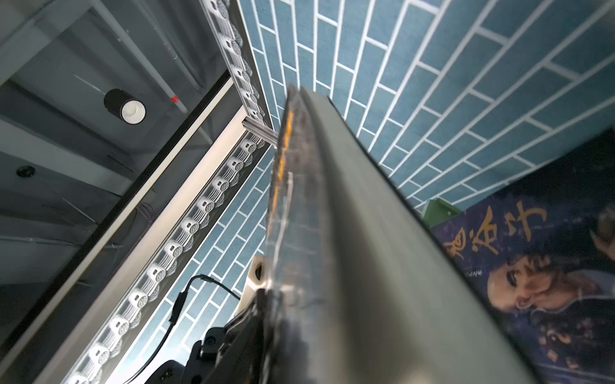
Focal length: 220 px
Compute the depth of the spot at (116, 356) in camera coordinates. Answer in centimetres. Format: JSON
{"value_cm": 60.4}
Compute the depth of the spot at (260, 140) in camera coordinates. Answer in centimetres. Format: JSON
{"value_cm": 79.4}
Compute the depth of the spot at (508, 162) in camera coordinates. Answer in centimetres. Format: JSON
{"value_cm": 36.6}
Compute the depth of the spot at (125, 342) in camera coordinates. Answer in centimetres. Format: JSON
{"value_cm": 61.3}
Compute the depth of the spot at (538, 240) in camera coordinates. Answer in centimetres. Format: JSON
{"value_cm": 16.5}
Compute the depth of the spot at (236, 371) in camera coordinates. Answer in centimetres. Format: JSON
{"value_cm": 6.5}
